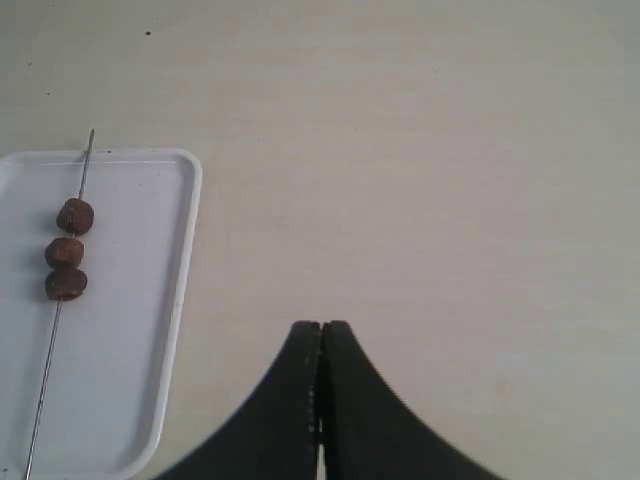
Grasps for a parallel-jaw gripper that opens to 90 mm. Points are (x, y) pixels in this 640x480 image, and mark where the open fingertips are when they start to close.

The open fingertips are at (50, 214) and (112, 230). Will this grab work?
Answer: Yes

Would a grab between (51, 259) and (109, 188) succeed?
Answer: No

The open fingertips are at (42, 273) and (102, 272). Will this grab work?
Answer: Yes

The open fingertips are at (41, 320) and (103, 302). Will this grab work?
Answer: No

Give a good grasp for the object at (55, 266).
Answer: [[39, 280], [103, 268]]

